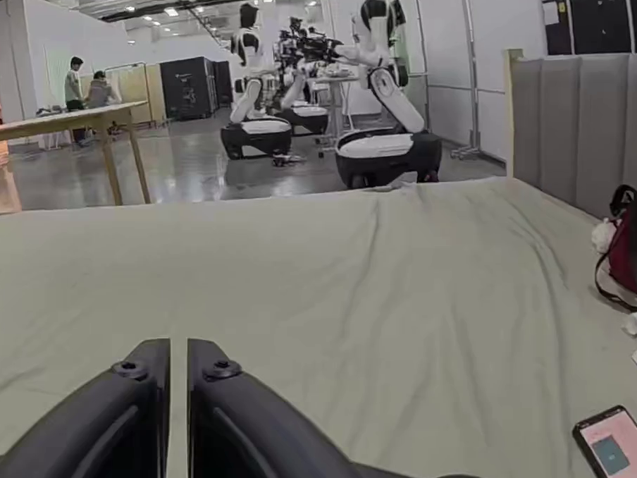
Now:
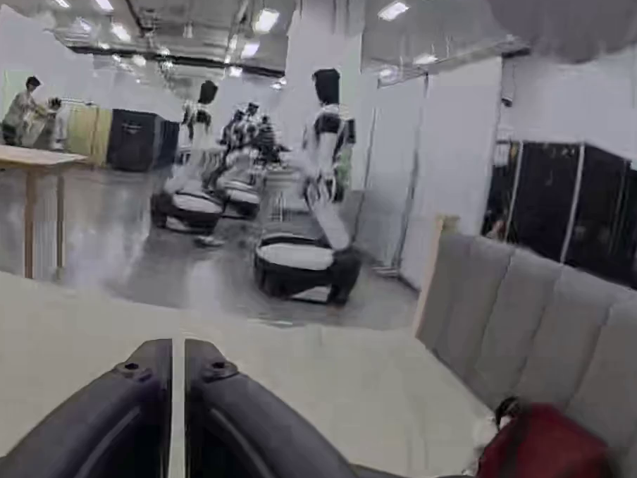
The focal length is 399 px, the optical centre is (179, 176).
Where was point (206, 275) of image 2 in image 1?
[293, 188]
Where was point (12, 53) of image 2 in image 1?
[47, 37]
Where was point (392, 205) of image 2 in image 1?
[457, 82]
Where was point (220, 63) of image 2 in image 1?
out of view
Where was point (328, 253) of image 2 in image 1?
[407, 137]
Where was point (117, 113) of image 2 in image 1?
[164, 67]
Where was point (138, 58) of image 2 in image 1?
[169, 11]
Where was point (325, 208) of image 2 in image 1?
[393, 94]
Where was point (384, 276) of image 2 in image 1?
[466, 156]
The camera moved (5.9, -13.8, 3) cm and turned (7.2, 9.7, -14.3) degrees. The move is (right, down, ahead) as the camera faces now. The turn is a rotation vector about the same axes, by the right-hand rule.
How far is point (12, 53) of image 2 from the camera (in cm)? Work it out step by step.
In image 1: (47, 37)
Lens distortion: too large to triangulate
Estimated depth ~ 711.1 cm
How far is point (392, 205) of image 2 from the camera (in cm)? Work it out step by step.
In image 1: (457, 82)
Lens distortion: too large to triangulate
Estimated depth ~ 337.5 cm
